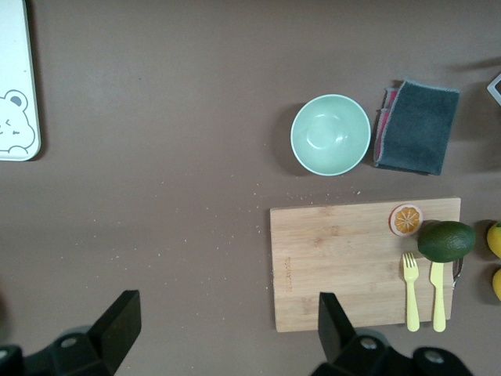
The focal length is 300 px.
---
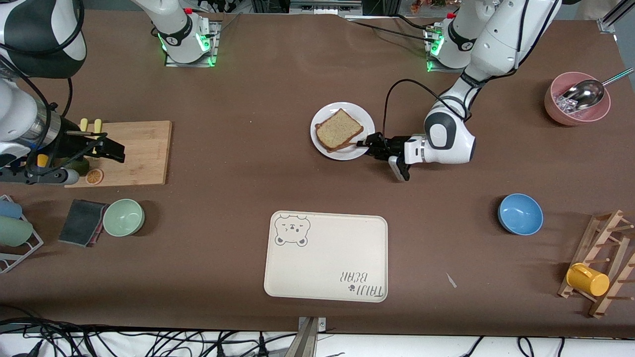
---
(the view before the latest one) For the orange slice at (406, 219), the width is 0.061 meters.
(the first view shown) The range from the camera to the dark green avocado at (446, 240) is 0.469 meters.
